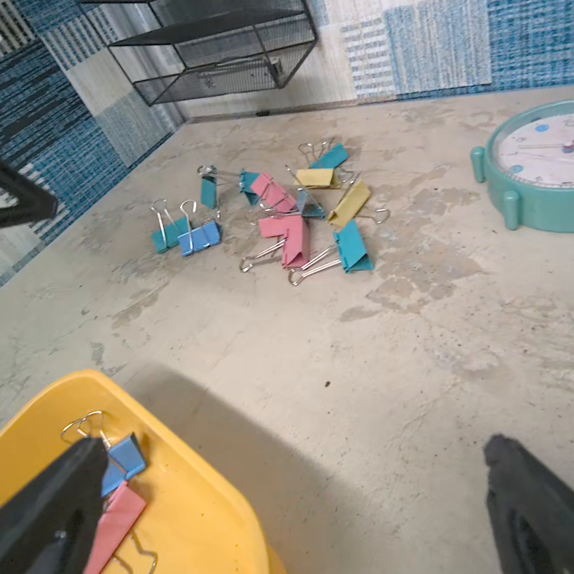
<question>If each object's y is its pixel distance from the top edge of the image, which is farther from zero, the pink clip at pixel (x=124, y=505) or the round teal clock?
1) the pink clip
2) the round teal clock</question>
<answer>1)</answer>
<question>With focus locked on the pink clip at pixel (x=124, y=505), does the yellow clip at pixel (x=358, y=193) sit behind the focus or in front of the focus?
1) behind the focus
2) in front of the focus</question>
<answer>1)</answer>
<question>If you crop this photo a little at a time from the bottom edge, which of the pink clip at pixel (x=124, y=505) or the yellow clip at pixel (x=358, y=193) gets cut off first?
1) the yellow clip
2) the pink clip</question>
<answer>2)</answer>
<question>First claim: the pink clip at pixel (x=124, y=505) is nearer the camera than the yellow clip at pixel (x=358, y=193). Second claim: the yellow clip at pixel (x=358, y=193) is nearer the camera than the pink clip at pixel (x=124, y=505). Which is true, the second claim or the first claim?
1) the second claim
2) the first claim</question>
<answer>2)</answer>
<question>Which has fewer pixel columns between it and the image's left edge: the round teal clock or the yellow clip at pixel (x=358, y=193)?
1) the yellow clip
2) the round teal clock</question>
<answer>1)</answer>
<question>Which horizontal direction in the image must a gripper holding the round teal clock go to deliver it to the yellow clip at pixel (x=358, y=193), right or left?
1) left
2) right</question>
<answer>1)</answer>
